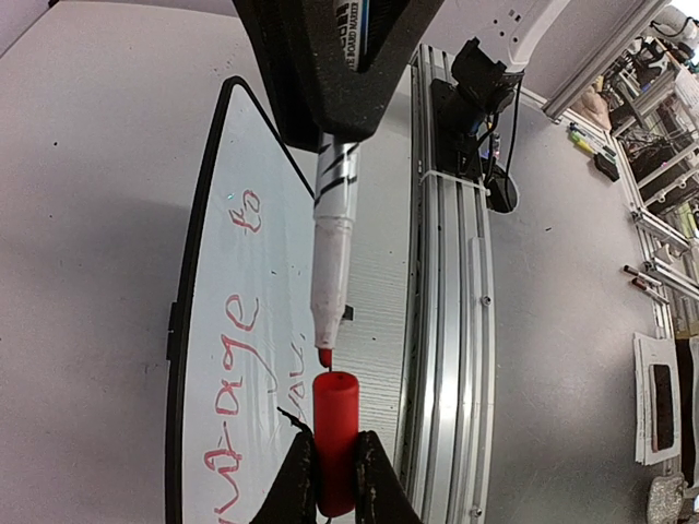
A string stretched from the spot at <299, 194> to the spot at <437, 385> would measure 238 millimetres.
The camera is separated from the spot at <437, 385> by 364 millimetres.
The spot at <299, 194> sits 310 millimetres from the camera.
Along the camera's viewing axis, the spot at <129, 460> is 262 millimetres out.
